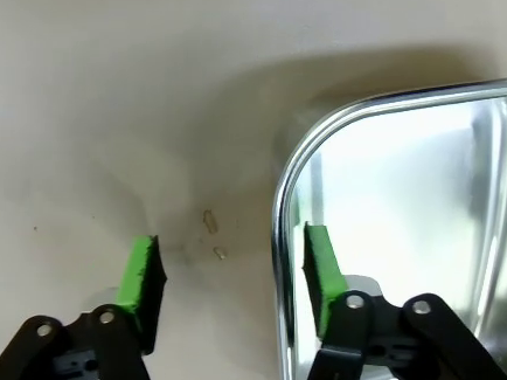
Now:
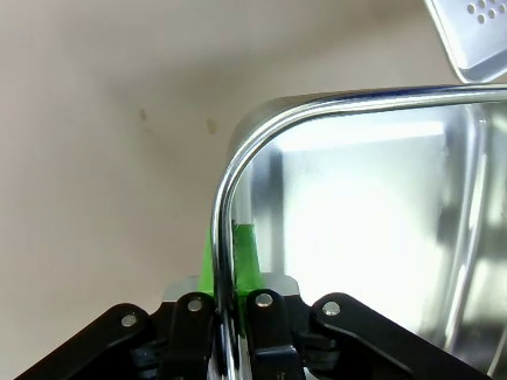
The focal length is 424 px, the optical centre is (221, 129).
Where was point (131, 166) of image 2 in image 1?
[186, 309]
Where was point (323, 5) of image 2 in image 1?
out of view
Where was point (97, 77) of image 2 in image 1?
[102, 142]
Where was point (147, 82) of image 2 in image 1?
[219, 151]
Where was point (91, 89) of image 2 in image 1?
[91, 167]
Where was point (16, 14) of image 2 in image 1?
out of view
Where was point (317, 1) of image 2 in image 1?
out of view
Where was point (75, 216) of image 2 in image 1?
hidden
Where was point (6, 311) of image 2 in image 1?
out of view
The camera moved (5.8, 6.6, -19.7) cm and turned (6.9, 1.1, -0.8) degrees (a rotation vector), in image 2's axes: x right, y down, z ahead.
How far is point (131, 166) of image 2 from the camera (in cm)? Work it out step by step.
In image 1: (186, 309)
Lens distortion: too large to triangulate
Depth by eye ≈ 35.9 cm
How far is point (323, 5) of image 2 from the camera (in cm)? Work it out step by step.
In image 1: out of view, so can't triangulate
Depth by eye ≈ 35.4 cm
